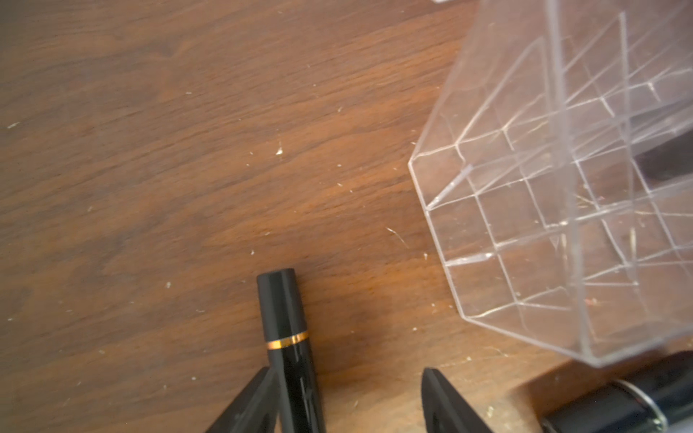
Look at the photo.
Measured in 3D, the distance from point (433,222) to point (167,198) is 154 millimetres.
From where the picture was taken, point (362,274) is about 133 millimetres away.
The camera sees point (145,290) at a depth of 134 millimetres.
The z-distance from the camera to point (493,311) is 127 millimetres.
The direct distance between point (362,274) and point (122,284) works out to 133 millimetres.
